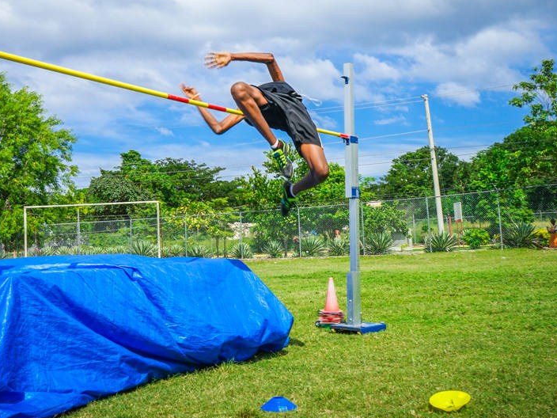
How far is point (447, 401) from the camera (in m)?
3.604
